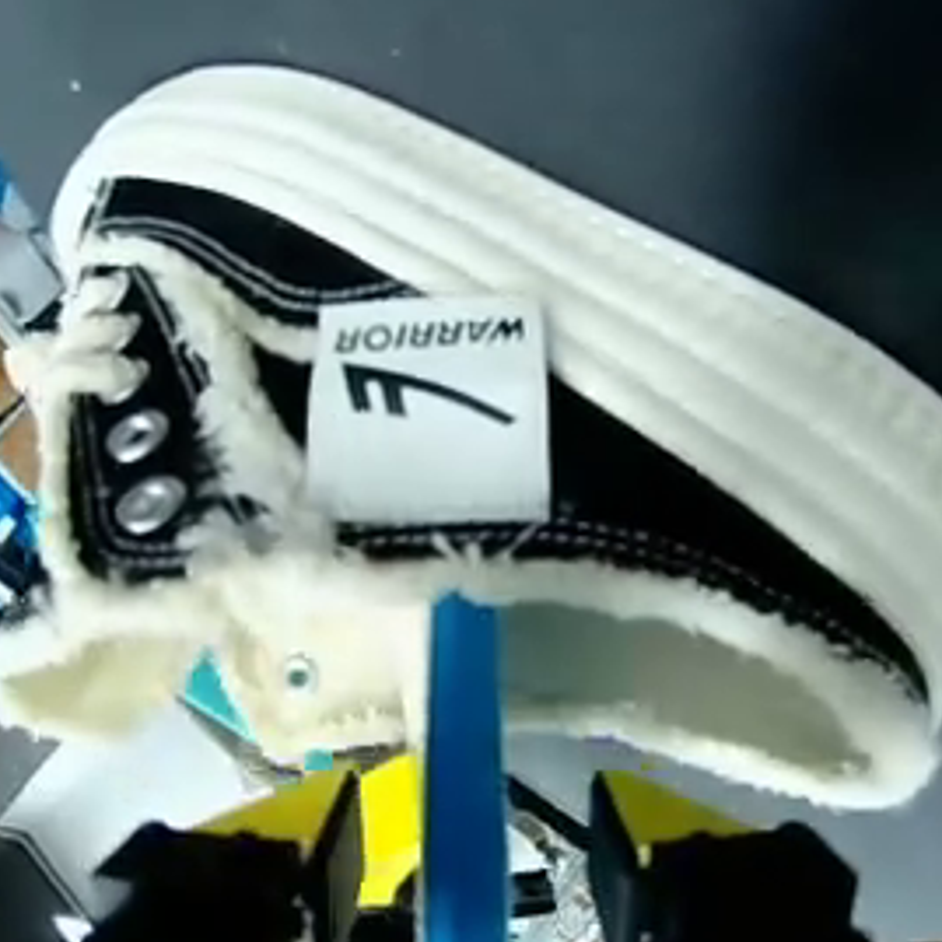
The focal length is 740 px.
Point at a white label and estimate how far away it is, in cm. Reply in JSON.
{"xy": [428, 390], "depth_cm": 10.4}
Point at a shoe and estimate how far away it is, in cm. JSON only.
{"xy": [747, 593], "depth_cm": 8.8}
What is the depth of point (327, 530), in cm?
9.8
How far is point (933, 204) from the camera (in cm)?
7.6
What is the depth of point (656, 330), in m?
0.102
